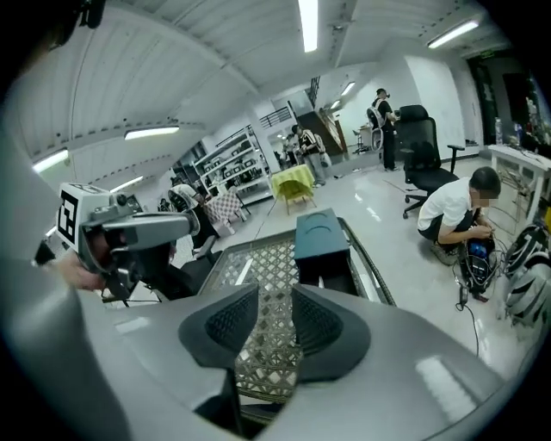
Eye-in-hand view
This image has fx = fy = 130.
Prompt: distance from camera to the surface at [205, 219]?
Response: 2.49 m

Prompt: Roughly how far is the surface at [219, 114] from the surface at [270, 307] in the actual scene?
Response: 4.44 m

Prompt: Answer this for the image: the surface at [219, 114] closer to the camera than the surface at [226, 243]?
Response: No

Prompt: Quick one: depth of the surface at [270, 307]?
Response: 0.33 m

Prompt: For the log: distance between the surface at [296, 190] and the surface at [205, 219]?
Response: 1.91 m

